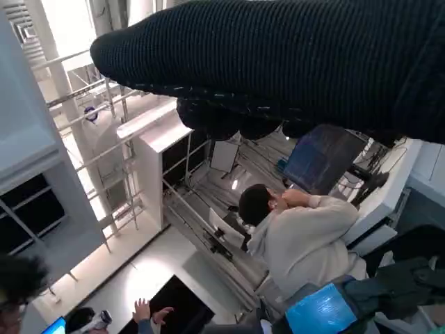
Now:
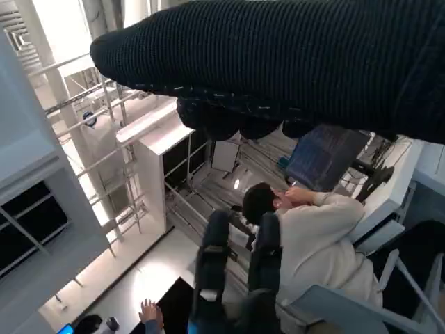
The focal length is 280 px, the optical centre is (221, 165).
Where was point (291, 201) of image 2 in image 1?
[287, 203]
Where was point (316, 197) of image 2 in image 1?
[312, 200]
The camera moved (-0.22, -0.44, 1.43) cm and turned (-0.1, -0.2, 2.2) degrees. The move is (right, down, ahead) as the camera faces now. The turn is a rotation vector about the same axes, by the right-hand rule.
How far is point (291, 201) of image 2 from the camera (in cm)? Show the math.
In image 1: (287, 203)
Lens distortion: small
Without the rotation = (287, 203) rotated by (0.1, 0.2, -2.2) degrees = (289, 200)
Disparity in x = 289 - 291 = -2 px, too small to triangulate
Depth by eye ~ 112.0 cm
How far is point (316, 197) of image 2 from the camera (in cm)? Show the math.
In image 1: (312, 200)
Lens distortion: small
Without the rotation = (312, 200) rotated by (0.1, 0.2, -2.2) degrees = (314, 196)
Disparity in x = 314 - 316 = -2 px, too small to triangulate
Depth by eye ~ 106.9 cm
